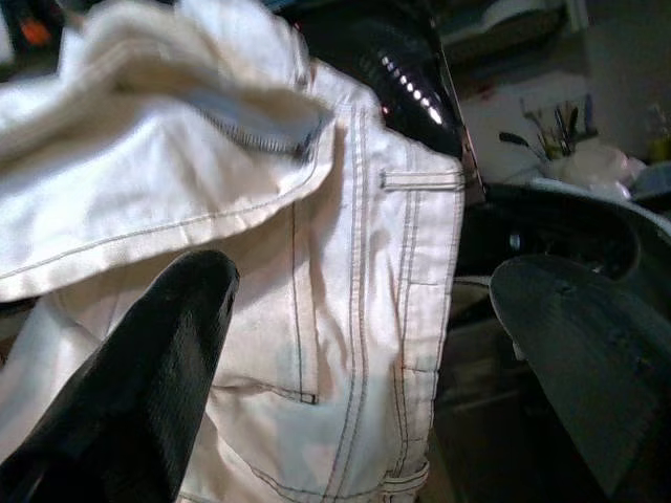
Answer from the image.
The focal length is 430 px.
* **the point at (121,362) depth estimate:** 0.062 meters.
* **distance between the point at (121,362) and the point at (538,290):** 0.076 meters.
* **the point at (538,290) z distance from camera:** 0.084 meters.
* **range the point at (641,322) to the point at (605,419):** 0.018 meters.
